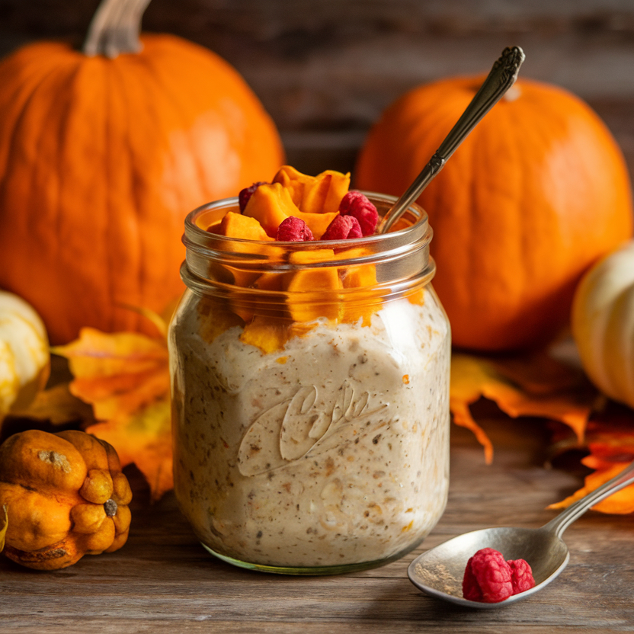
Please estimate how far the red raspberry seen at (487,577) lies from the glass mason jar seen at (308,395). (Unit: centimetres)
7.4 centimetres
For this image, determine the depth of the glass mason jar seen at (308,395). (Unit: centimetres)
35.2 centimetres
Distance from the spoon bowl seen at (502,539) to the silver spoon in jar seen at (460,129) in centimetres?
13.1 centimetres
How far does the camera sit from the red raspberry seen at (487,577) in centimetres?
34.5 centimetres
Who's closer to the camera, the surface at (251,143) or the silver spoon in jar seen at (460,129)?
the silver spoon in jar seen at (460,129)
Is it more than 50 centimetres from the camera to the spoon bowl seen at (502,539)? Write 1 for yes and 0 for no.
0
Estimate depth: the surface at (234,382). (Unit: centimetres)
35.3 centimetres
